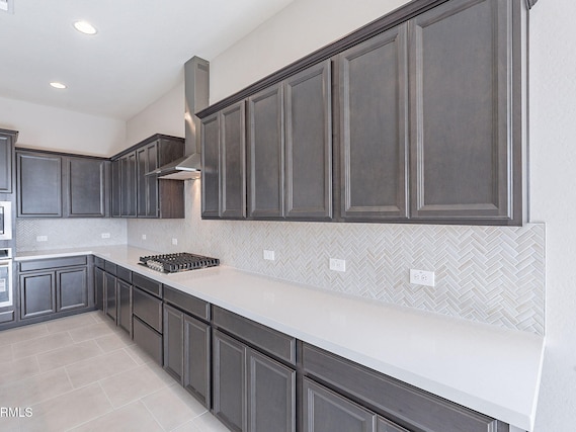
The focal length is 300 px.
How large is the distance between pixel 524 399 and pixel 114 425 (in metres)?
2.41

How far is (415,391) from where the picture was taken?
104cm

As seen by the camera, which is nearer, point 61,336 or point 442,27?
point 442,27

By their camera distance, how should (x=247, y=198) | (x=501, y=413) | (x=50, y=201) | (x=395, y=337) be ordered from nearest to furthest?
(x=501, y=413) < (x=395, y=337) < (x=247, y=198) < (x=50, y=201)

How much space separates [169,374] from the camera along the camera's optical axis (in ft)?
8.41

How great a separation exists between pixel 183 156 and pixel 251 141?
5.41 ft

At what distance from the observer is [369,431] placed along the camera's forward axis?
46.1 inches

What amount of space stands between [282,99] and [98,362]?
3.02m

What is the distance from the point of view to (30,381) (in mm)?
2550

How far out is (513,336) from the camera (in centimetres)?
129

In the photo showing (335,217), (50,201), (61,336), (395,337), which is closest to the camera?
(395,337)

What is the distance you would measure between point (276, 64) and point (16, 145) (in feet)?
13.4

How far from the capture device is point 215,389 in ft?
6.58

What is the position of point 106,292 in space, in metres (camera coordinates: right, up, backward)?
(-2.40, -1.02, -3.87)

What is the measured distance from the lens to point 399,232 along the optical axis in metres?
1.71

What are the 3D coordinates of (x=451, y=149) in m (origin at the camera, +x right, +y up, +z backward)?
(0.66, 0.27, -1.20)

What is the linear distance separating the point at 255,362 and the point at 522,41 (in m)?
1.89

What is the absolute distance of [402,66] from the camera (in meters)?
1.33

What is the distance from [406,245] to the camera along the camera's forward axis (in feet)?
5.52

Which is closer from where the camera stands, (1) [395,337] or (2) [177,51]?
(1) [395,337]

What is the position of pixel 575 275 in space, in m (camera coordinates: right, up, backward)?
(1.17, -0.24, -1.23)

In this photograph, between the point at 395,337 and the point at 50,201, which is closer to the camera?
the point at 395,337

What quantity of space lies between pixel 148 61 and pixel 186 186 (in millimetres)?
1402
